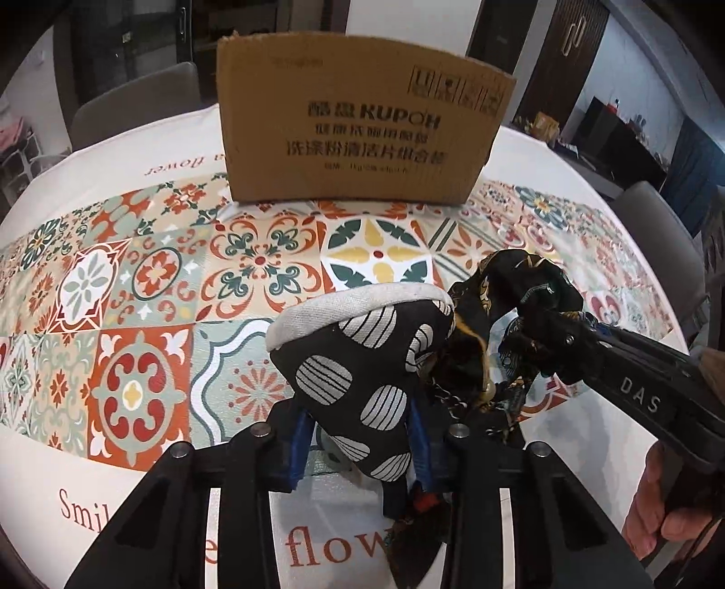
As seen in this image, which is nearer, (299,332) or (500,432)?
(299,332)

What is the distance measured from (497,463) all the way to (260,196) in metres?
0.25

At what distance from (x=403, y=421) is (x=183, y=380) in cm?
13.4

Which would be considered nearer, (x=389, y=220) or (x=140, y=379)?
(x=140, y=379)

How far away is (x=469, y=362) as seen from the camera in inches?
5.25

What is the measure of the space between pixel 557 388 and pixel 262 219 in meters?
0.28

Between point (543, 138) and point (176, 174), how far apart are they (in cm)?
263.8

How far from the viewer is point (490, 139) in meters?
0.19

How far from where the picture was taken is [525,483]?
0.182 feet

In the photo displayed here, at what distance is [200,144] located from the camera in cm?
29.4

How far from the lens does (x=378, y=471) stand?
0.329ft

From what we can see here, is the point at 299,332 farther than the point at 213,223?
No

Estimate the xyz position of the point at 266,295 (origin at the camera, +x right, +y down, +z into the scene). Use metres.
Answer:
(-0.063, -0.009, 0.183)

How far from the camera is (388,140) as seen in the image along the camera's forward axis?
0.19m

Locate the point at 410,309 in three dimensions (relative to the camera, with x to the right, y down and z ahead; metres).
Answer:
(0.016, 0.000, 0.086)

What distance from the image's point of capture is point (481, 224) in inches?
10.28

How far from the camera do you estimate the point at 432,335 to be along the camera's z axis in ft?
0.31
